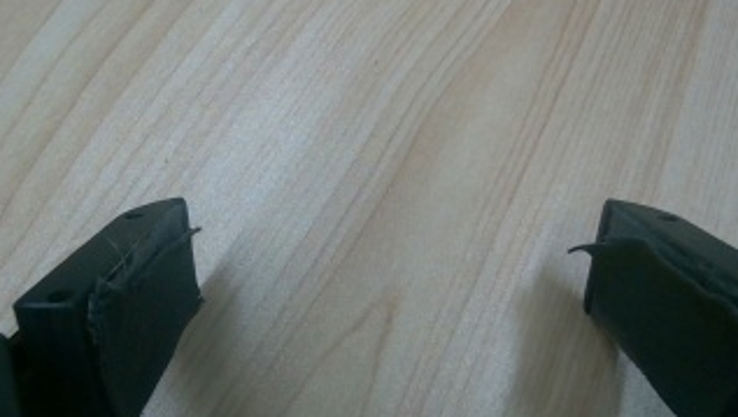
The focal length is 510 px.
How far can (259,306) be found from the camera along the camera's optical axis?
0.10 meters

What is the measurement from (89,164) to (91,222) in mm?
15

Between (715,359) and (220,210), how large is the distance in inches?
3.58

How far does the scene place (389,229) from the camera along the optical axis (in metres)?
0.11

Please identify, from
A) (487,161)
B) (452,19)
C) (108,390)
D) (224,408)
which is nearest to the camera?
(108,390)

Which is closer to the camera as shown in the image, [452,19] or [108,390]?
[108,390]

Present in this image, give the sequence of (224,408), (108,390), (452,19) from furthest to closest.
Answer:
(452,19) > (224,408) > (108,390)

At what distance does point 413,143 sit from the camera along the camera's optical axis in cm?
12.0

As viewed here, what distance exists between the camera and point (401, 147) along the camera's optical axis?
0.389ft

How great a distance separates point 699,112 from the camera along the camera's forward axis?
12.7cm

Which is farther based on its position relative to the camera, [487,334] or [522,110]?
[522,110]

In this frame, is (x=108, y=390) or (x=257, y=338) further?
(x=257, y=338)

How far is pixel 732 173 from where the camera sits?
0.391ft

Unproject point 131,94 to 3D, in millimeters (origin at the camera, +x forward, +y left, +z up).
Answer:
(123, 58, 28)

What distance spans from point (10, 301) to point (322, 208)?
0.216ft

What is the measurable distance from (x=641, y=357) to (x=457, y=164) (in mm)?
56

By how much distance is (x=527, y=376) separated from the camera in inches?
3.76

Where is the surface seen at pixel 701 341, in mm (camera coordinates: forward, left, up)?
(66, -43, -17)

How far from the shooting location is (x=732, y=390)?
6.2 cm

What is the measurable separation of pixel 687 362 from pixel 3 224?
12.9 cm

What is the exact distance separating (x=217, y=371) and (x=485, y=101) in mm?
87

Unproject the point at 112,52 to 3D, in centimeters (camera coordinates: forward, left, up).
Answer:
(13.0, 6.6, 4.0)

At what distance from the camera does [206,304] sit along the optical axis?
9.9cm
